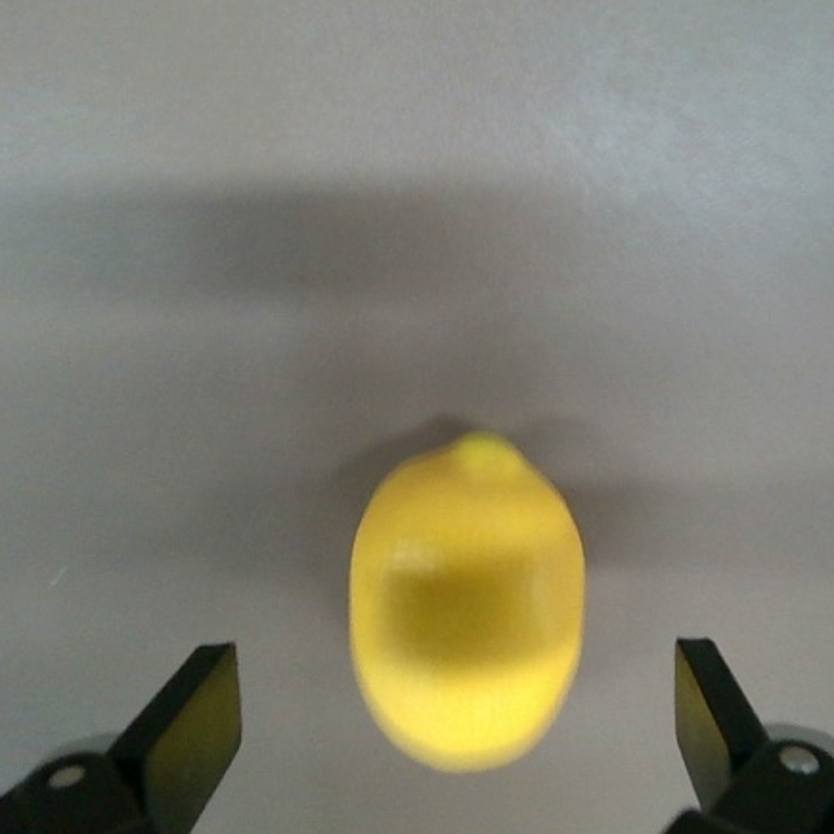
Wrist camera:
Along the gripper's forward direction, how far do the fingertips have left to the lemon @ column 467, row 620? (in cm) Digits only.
1.8
